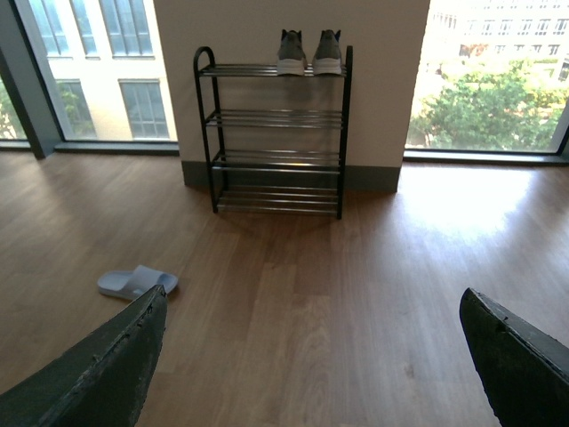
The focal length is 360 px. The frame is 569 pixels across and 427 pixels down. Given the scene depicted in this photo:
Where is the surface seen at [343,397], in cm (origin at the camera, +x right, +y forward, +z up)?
(11.6, 69.2, -35.3)

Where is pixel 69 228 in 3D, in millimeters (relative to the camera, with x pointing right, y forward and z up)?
(-719, 1176, -35)

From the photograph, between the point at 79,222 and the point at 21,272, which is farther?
the point at 79,222

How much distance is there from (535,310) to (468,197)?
0.60m

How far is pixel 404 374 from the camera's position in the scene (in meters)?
0.73

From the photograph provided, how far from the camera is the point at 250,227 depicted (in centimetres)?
119.2

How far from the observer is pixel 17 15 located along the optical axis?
4.966 feet

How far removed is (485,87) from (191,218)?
1.37 metres

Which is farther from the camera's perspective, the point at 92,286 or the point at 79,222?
the point at 79,222

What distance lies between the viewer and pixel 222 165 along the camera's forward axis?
4.493 ft

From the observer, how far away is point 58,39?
1602mm

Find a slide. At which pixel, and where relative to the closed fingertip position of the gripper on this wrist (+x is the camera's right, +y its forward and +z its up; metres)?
[135, 281], offset (-0.407, 0.843, -0.148)

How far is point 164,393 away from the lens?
699 mm

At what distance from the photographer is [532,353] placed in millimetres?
73

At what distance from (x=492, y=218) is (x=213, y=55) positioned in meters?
1.12

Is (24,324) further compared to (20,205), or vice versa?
(20,205)

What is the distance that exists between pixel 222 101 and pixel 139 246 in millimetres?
581

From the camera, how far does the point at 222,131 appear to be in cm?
132.8
